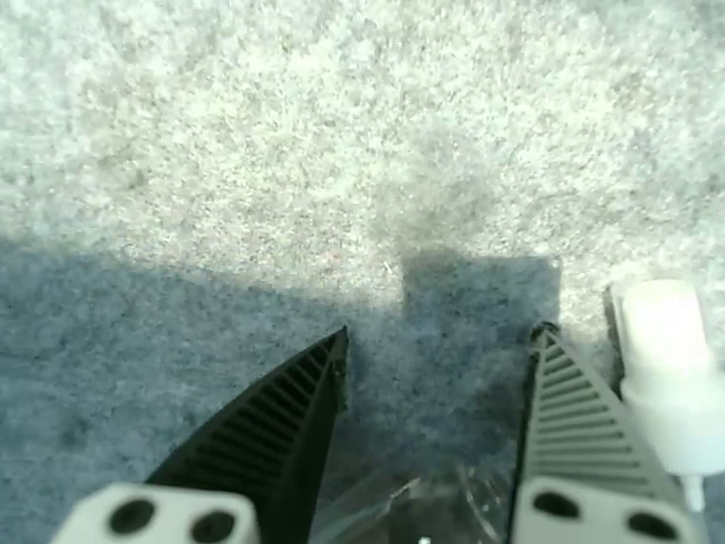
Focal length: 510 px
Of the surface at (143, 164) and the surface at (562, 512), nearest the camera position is the surface at (562, 512).
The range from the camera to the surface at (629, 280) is 11.9 centimeters.
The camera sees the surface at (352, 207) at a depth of 11.8 centimeters.
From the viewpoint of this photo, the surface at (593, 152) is 11.2 centimeters away.
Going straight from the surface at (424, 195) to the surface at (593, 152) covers 3.7 centimeters.
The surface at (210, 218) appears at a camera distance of 12.1 centimeters.
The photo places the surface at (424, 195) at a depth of 11.6 centimeters.
